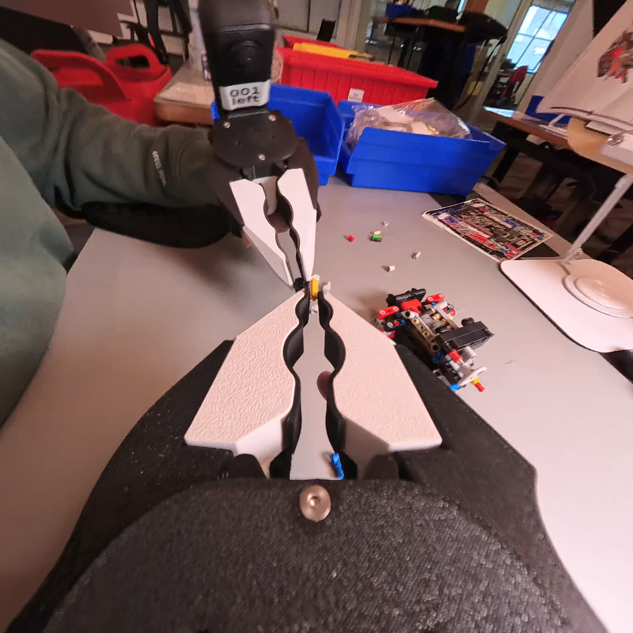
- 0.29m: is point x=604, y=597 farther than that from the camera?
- no
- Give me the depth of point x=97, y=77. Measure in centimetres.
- Roughly 65.4cm from the viewpoint.
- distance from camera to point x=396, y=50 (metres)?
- 3.948m, roughly.
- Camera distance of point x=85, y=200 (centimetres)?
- Close to 34.2cm.
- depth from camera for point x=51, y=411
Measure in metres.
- About 0.187m from the camera.
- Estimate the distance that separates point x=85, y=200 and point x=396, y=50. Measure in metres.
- Around 5.449m.
